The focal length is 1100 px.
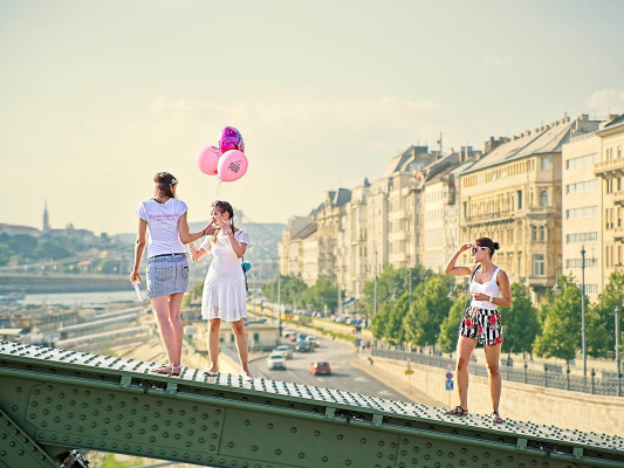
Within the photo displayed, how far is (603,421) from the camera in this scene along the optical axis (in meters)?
50.7

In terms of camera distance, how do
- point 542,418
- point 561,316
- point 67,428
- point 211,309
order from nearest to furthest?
point 67,428 → point 211,309 → point 542,418 → point 561,316

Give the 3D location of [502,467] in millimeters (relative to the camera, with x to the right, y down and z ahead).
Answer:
(2056, 2516, 11861)

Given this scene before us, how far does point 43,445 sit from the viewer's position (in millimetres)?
10905

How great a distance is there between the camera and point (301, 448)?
11.4 meters

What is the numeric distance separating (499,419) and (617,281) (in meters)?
61.1

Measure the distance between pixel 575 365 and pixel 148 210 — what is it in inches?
2361

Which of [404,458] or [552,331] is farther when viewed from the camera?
[552,331]

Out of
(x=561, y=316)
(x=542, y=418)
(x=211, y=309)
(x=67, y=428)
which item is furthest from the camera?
(x=561, y=316)

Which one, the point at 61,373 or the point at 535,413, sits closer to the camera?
the point at 61,373

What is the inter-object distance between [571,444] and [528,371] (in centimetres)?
4894

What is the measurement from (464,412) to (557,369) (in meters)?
57.0

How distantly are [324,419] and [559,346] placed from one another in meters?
58.4

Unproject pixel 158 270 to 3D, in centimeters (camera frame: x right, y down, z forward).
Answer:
(-178, 43, 1280)

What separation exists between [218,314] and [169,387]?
10.5 feet

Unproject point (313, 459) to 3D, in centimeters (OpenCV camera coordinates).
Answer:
(1, 232, 1138)

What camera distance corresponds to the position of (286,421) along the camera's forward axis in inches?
449

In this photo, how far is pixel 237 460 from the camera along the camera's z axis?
441 inches

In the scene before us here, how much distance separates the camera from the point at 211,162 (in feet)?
51.2

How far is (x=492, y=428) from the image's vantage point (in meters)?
11.8

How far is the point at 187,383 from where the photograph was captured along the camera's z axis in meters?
11.1

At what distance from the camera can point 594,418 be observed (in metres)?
51.5

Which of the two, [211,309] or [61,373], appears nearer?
[61,373]
